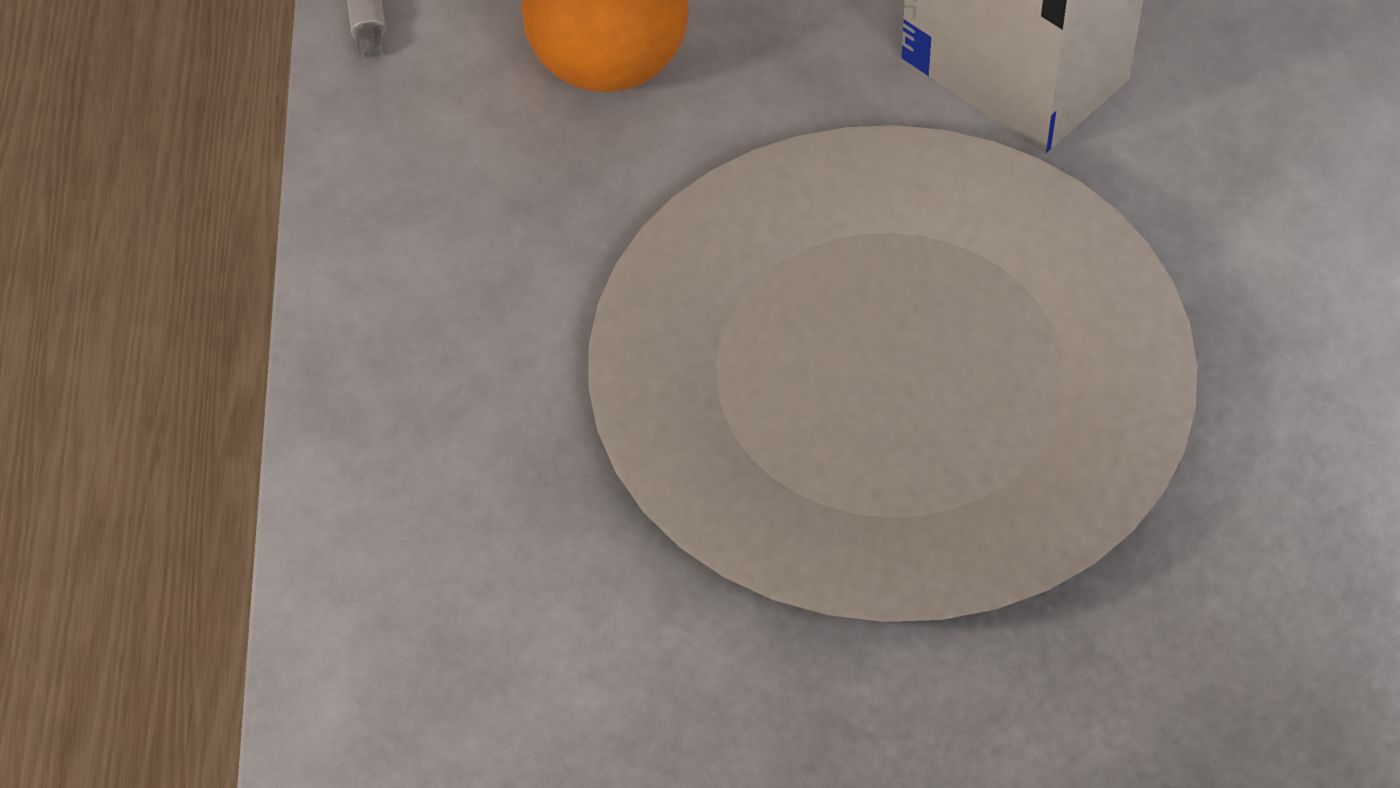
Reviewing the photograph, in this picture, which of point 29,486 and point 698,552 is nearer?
point 698,552

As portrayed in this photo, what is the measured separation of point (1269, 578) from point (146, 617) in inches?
39.39

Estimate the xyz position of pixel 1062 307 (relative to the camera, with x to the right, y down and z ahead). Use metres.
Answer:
(0.164, -0.039, 1.041)

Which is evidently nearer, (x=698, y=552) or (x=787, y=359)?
(x=698, y=552)

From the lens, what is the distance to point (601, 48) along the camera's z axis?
1.081m

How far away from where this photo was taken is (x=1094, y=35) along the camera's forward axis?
106.0 centimetres

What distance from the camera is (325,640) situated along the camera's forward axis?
3.161 feet

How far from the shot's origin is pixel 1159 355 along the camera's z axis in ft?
3.333

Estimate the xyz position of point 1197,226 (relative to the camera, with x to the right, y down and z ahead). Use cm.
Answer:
(23.2, -7.8, 107.3)

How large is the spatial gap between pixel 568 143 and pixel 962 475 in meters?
0.265

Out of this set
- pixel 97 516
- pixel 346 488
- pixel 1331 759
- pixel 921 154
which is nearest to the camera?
pixel 1331 759

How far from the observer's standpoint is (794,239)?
1069 millimetres

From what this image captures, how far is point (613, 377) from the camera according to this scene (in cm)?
101.8

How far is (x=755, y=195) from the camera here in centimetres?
107.7

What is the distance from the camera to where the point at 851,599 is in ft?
3.117

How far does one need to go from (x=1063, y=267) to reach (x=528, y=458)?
0.259 m

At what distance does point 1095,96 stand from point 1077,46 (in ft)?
0.186
